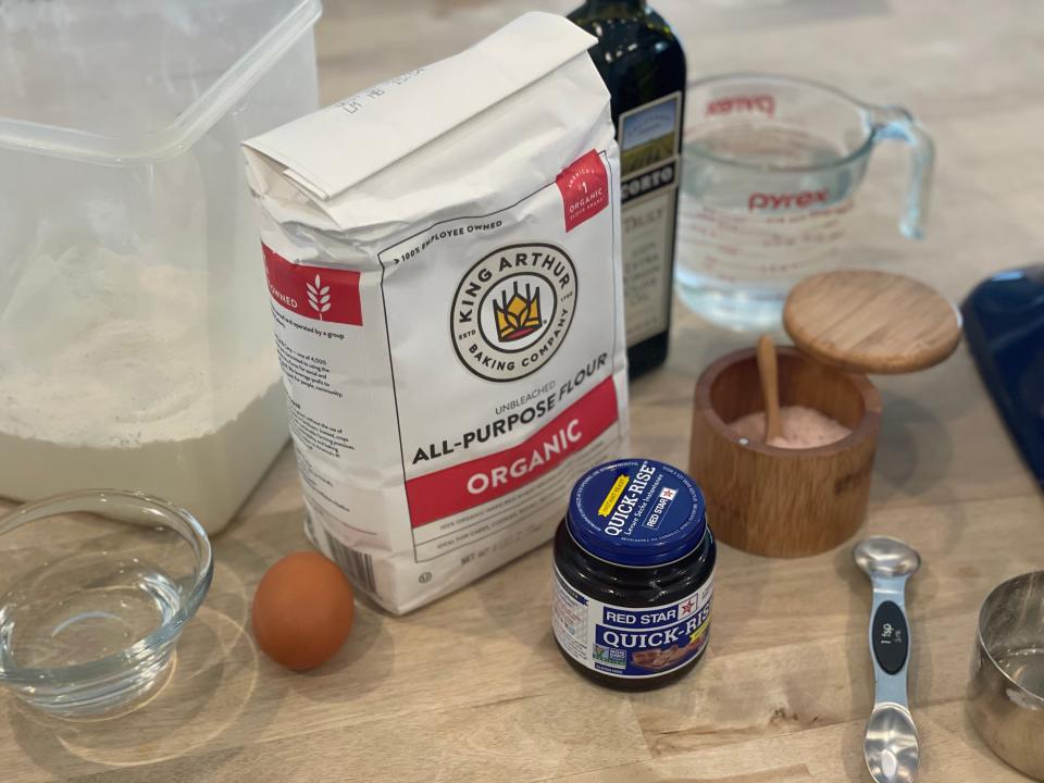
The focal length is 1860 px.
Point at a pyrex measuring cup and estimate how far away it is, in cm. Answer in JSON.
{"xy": [775, 189], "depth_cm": 96.0}
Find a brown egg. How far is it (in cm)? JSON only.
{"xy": [302, 610], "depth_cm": 79.4}
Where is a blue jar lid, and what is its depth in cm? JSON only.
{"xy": [636, 512], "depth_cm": 77.7}
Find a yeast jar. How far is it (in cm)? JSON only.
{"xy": [634, 574], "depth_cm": 76.4}
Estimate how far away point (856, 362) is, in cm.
85.6
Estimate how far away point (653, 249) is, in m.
0.938
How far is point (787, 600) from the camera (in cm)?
84.7
